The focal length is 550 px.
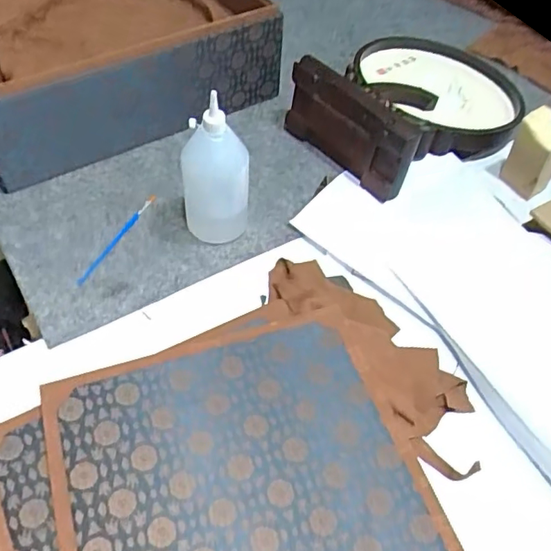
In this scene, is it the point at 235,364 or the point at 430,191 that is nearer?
the point at 235,364

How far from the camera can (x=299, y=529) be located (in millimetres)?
490

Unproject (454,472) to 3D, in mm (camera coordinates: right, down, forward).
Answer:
(183, 202, 568)

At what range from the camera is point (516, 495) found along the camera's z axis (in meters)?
0.556

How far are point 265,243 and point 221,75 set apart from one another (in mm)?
256

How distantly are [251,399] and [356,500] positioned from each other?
138mm

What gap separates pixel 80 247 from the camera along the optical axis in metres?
0.677

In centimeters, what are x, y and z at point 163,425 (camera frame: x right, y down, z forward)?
(-11.0, 14.7, 54.1)

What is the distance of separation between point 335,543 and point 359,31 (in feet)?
2.907

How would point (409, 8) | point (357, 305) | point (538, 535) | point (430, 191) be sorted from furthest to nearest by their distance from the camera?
point (409, 8) → point (430, 191) → point (357, 305) → point (538, 535)

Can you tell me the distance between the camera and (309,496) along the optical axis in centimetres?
50.8

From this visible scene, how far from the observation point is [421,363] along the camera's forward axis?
2.084 ft

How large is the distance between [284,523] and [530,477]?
0.262m

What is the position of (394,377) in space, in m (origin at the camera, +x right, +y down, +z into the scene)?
(0.132, 0.113, 0.615)

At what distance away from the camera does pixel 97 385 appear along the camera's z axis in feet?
1.821

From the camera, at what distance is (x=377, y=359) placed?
0.621 metres

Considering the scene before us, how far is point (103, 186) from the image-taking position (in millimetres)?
747

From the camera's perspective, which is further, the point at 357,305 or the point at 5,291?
the point at 5,291

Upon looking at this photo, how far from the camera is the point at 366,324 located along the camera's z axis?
25.60 inches

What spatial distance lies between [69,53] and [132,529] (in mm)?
652

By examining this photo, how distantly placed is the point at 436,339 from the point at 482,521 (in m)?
0.198

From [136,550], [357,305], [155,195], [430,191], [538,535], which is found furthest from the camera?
[430,191]

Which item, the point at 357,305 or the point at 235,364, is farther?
the point at 357,305
